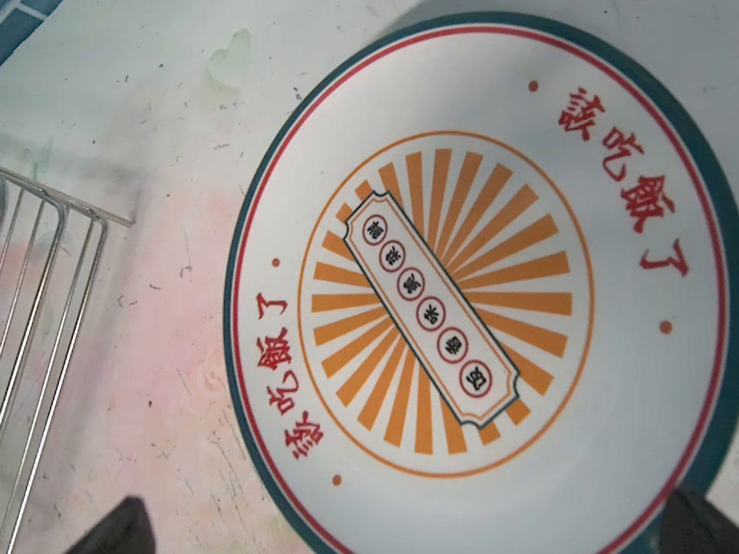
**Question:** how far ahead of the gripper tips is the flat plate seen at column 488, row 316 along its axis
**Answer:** The approach depth from the fingertips to the flat plate seen at column 488, row 316 is about 8.0 centimeters.

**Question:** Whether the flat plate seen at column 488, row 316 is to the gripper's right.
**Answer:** Yep

